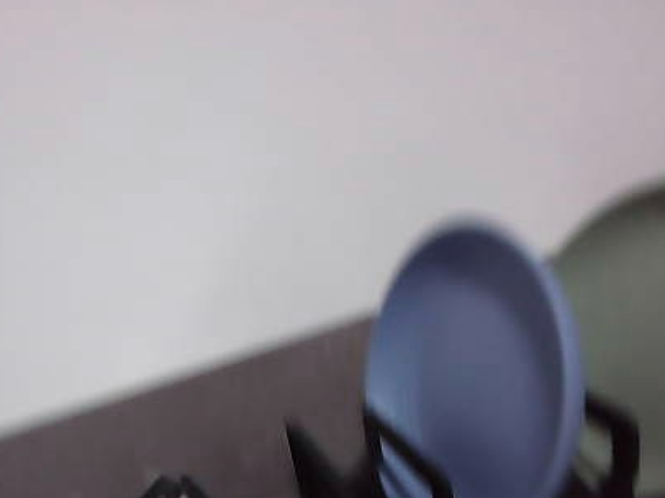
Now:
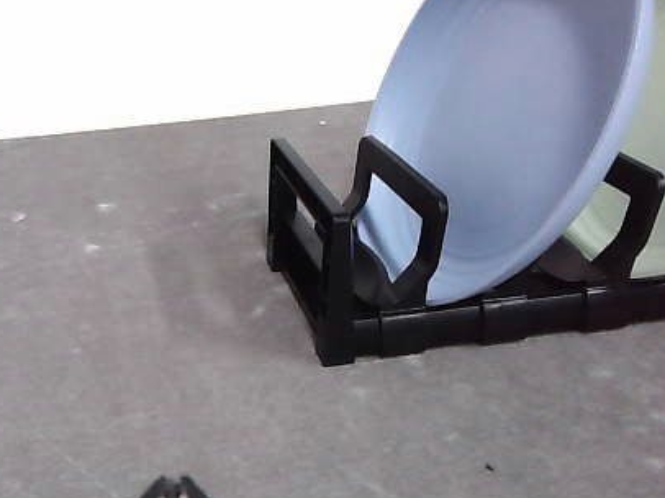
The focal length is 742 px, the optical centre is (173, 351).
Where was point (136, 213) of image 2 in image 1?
hidden
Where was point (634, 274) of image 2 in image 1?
out of view
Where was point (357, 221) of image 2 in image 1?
[379, 475]
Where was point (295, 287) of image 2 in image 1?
out of view
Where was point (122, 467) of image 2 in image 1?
out of view
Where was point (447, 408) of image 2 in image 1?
out of view
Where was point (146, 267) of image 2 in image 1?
out of view
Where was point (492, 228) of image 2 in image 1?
[497, 484]
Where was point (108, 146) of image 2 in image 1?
[143, 408]
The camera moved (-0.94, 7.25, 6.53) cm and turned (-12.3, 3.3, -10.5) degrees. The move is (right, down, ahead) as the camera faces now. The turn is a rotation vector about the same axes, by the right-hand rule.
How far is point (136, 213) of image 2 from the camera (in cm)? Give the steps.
Same point in image 1: hidden, so can't triangulate
Depth ~ 53.8 cm
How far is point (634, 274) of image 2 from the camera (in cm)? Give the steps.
Same point in image 1: out of view, so can't triangulate
Depth ~ 37.4 cm
